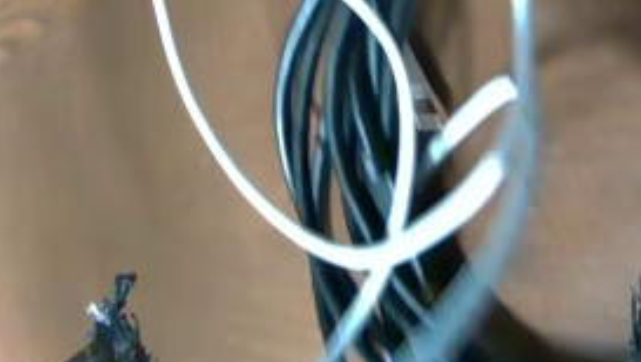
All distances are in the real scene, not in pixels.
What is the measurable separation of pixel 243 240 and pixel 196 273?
0.04 metres

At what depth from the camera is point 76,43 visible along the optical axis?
0.35 m

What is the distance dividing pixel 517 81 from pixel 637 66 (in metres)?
0.03

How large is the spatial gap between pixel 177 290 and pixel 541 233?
0.568ft

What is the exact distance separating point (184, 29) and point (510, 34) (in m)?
0.15

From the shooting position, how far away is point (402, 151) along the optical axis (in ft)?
0.57

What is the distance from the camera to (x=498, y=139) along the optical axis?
0.544 ft

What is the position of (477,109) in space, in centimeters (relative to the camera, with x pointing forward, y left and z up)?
(16.9, -3.6, 1.6)

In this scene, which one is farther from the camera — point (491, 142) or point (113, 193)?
point (113, 193)

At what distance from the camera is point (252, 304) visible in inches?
10.07

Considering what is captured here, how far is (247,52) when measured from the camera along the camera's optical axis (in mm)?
242

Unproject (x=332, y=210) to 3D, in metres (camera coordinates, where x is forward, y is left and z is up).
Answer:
(0.207, -0.004, -0.007)

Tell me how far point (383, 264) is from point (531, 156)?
0.04 metres

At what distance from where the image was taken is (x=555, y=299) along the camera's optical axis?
160 millimetres

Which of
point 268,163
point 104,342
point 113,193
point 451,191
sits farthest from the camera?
point 113,193

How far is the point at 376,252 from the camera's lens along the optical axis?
0.18m

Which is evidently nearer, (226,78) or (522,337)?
(522,337)

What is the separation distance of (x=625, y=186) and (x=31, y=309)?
0.37 meters

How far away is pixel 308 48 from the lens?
0.20 metres

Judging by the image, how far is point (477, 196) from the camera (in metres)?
0.17

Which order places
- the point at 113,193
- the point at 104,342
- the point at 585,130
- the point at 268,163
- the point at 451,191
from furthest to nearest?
the point at 113,193, the point at 268,163, the point at 451,191, the point at 585,130, the point at 104,342

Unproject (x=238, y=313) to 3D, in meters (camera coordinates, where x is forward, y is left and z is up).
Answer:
(0.263, 0.027, -0.044)

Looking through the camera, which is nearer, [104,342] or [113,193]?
[104,342]
